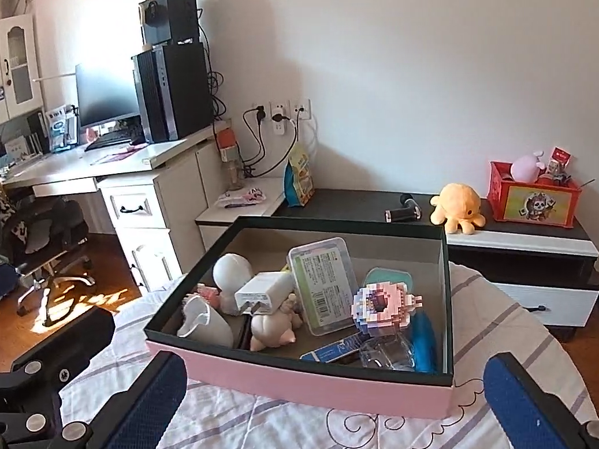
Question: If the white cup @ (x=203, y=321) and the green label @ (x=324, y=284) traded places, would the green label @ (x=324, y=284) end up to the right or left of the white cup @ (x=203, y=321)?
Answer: Left.

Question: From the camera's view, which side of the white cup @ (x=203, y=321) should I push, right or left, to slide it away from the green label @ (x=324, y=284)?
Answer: Right.

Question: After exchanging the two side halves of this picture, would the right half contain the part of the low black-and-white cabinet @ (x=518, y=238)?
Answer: No.

